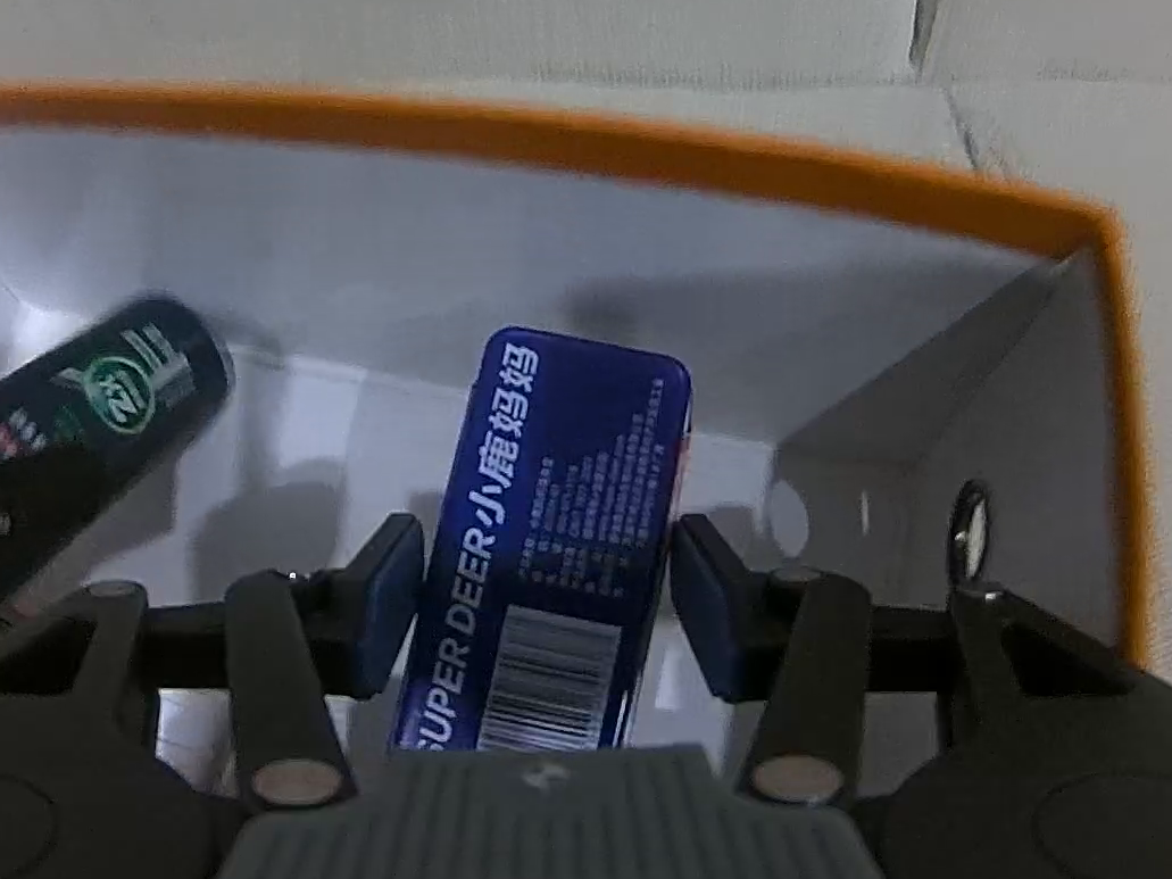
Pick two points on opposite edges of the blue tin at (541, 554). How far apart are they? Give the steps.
Physical span ≈ 3.6 cm
Endpoints: (435, 532), (662, 579)
Apparent span = √((662 − 435)² + (579 − 532)²) = 232 px
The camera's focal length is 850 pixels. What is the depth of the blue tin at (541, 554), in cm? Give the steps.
Distance from the camera = focal length × physical span / apparent span = 850 × 3.6 / 232 = 13.2 cm
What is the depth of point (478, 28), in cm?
33.0
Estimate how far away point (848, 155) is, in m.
0.122
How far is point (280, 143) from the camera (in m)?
0.155
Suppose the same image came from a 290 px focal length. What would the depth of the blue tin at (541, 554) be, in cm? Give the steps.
Distance from the camera = focal length × physical span / apparent span = 290 × 3.6 / 232 = 4.5 cm
